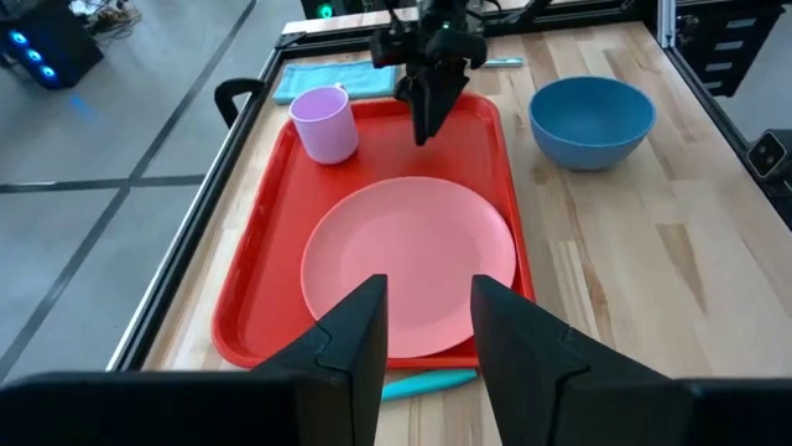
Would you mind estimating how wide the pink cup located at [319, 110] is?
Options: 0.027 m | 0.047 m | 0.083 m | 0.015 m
0.083 m
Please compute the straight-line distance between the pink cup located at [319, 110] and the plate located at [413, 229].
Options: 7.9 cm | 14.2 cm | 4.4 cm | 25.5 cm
25.5 cm
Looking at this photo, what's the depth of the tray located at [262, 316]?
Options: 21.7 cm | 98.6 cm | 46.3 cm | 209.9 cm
46.3 cm
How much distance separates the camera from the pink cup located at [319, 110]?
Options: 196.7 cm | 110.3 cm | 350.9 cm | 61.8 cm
61.8 cm
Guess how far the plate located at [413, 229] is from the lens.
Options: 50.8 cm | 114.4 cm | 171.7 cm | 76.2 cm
50.8 cm
